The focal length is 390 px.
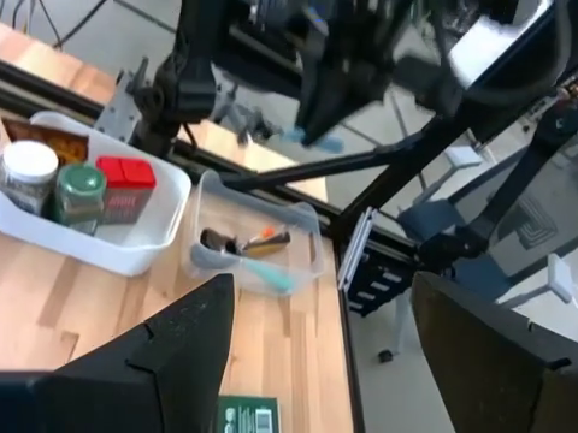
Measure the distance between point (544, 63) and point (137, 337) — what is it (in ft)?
1.908

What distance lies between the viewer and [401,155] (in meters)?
0.600

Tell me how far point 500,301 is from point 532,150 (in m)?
1.223

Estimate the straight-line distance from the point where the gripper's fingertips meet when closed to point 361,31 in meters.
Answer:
0.251

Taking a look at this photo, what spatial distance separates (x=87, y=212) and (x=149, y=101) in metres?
0.198

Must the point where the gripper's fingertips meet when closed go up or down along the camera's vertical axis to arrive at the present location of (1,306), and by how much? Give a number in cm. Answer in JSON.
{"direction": "down", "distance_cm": 7.0}

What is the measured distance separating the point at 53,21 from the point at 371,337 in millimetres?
2258

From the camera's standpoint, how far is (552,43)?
0.471m

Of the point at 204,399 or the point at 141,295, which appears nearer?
the point at 204,399

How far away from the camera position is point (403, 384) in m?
1.780

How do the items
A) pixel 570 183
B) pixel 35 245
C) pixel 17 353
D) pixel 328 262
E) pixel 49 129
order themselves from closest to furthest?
pixel 17 353, pixel 49 129, pixel 35 245, pixel 328 262, pixel 570 183

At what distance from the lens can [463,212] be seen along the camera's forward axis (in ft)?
6.150

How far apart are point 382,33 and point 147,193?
0.331m

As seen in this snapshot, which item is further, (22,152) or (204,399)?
(22,152)

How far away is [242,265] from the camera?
521 millimetres

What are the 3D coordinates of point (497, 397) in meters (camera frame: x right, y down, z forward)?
(0.038, 0.033, 0.069)

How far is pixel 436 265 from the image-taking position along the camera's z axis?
0.823m

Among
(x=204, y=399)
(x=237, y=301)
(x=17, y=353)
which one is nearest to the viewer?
(x=204, y=399)

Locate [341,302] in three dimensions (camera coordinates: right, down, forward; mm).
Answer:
(88, 145, 657)

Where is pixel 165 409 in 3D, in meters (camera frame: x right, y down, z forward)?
(-0.020, 0.031, 0.062)

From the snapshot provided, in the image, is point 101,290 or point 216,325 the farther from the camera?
point 101,290

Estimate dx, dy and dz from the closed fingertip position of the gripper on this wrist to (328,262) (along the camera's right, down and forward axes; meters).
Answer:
(0.060, 0.063, 0.591)

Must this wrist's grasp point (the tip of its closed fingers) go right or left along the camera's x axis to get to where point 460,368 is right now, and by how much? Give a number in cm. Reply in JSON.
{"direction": "right", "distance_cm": 2.6}

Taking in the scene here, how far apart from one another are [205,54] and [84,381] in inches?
20.90

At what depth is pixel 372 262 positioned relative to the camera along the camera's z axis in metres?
0.785

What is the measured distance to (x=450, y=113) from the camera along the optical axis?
0.309 metres

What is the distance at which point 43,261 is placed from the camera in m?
0.437
